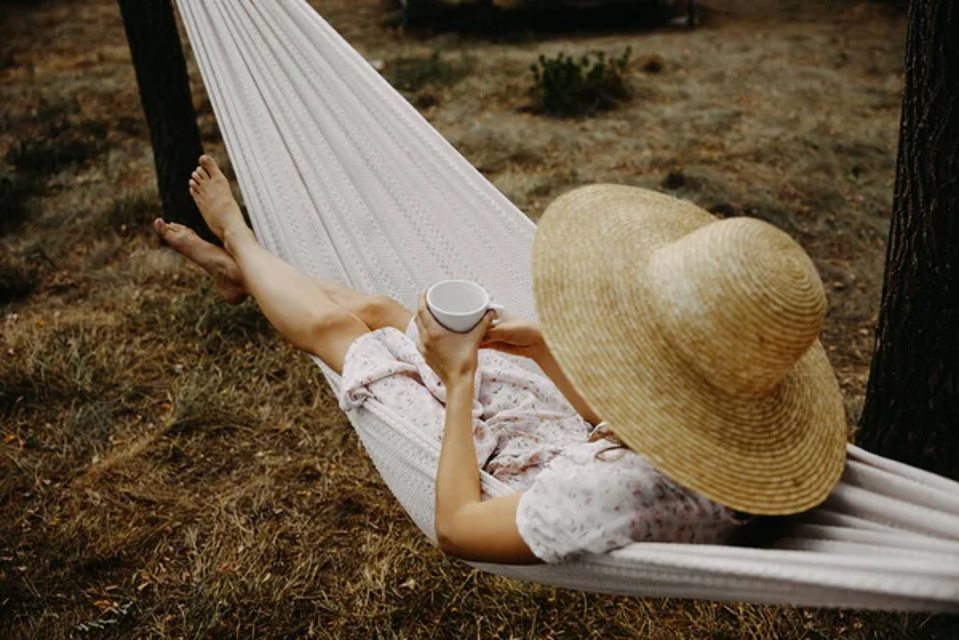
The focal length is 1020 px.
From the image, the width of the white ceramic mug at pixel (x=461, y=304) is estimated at 7 centimetres.
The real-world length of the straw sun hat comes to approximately 46 centimetres.
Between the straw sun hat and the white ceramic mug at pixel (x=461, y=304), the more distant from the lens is the white ceramic mug.
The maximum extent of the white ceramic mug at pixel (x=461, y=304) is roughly 11 centimetres.
